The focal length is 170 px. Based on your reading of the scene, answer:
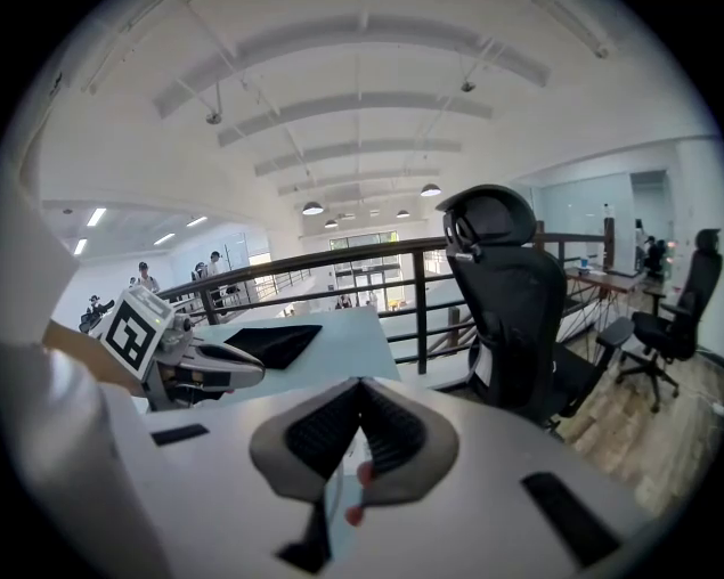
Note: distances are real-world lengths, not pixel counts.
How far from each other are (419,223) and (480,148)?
3.367 meters

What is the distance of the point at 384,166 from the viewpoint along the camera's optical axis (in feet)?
14.475

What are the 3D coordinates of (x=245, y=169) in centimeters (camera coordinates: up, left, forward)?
(301.9, 292.8, 333.1)

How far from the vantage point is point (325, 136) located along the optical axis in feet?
9.949

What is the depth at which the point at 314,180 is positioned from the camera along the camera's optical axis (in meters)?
4.474

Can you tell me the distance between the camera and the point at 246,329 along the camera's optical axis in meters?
0.598

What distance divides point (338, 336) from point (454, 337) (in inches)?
99.08

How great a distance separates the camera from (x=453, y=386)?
96.0cm

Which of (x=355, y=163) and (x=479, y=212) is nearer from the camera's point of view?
(x=479, y=212)

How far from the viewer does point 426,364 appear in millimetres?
1229

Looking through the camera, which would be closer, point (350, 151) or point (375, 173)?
point (350, 151)

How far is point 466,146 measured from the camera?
130.85 inches

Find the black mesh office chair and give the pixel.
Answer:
[515, 316]

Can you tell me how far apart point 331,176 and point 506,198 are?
539.6 centimetres

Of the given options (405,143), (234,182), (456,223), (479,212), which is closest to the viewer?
(479,212)

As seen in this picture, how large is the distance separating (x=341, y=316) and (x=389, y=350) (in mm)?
303

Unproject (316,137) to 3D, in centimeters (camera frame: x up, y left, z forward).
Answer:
(336.4, 101.8, 301.3)

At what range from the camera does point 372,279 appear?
6.653m
